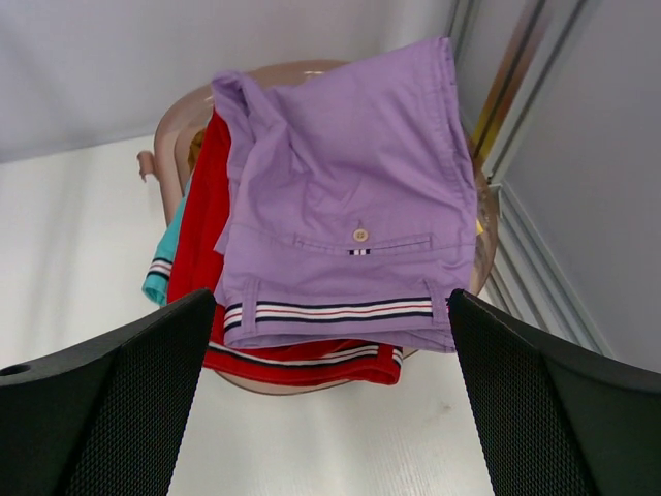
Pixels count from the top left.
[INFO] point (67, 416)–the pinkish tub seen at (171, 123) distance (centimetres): 51
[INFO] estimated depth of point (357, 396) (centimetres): 44
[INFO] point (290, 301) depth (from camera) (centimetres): 32
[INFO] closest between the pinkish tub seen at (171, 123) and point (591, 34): point (591, 34)
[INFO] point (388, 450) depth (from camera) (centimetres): 41
